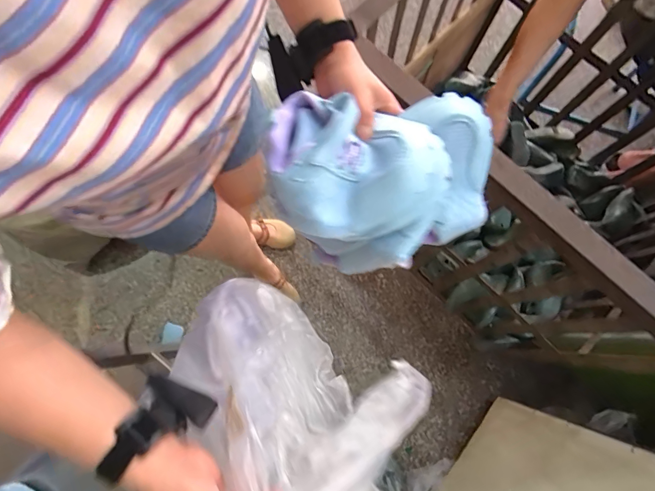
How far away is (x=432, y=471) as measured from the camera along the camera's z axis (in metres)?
1.03

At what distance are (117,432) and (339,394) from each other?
0.907 feet

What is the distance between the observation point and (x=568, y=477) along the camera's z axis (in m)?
0.68

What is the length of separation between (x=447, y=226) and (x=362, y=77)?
17.6 centimetres

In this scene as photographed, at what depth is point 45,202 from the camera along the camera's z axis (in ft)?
0.78

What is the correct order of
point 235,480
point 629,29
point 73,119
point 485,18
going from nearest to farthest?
point 73,119, point 235,480, point 629,29, point 485,18

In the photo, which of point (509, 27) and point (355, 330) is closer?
point (355, 330)

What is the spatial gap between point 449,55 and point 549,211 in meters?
0.83

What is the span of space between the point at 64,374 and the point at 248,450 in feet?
0.56

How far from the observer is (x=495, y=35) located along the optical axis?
1.45 meters

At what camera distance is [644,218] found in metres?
1.02

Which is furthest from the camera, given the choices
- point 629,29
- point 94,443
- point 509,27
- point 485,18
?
point 509,27

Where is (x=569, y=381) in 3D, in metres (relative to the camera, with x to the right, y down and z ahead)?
(0.684, 0.386, 1.042)

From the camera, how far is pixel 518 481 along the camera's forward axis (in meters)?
0.78

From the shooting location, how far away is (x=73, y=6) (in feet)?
0.65

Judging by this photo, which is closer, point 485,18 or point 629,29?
point 629,29

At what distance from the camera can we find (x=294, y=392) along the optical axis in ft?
1.45

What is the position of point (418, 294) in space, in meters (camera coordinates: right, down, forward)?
(0.301, 0.164, 1.227)

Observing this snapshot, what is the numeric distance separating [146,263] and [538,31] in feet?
4.05

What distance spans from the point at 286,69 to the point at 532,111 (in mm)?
1071

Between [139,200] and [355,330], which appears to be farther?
[355,330]

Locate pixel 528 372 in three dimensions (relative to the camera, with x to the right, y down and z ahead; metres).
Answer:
(0.618, 0.394, 1.137)

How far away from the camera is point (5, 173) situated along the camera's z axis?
20.6 centimetres
